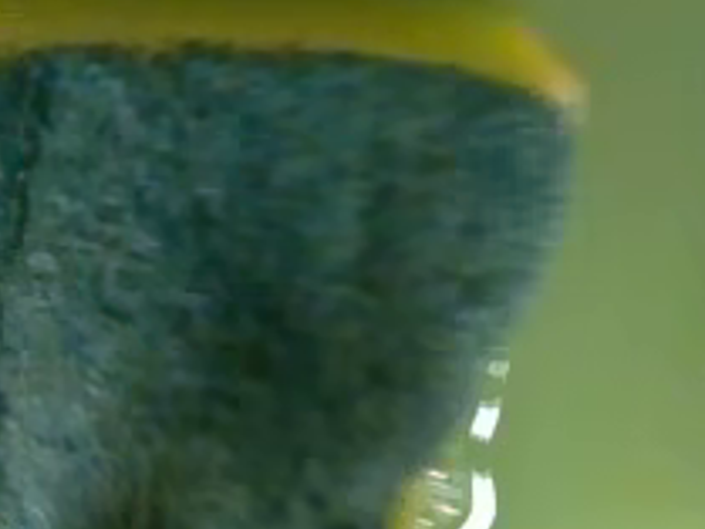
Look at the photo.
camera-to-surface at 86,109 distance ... 7.8 centimetres
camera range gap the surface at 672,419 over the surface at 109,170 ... 3.4 centimetres
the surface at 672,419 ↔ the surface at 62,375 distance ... 6.3 centimetres
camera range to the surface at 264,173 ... 8.1 centimetres
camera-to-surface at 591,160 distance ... 10.3 centimetres
